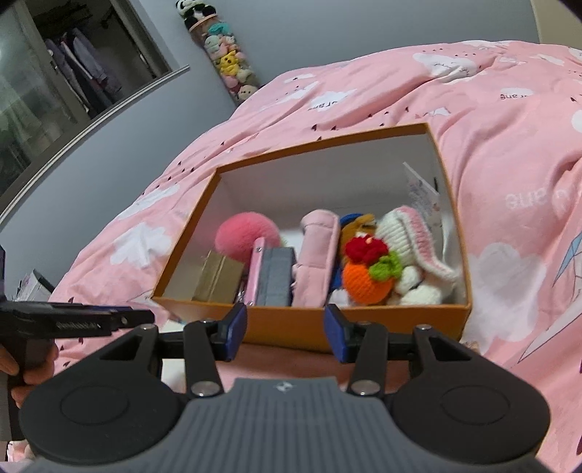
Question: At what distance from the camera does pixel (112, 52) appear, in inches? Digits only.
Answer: 66.7

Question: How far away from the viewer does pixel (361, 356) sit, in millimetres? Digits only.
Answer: 72

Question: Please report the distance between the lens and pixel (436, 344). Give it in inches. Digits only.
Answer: 3.0

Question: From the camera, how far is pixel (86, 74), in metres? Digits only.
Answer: 1.530

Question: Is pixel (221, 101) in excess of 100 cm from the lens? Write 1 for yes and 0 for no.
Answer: 1

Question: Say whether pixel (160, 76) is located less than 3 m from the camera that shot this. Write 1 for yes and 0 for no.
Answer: 1

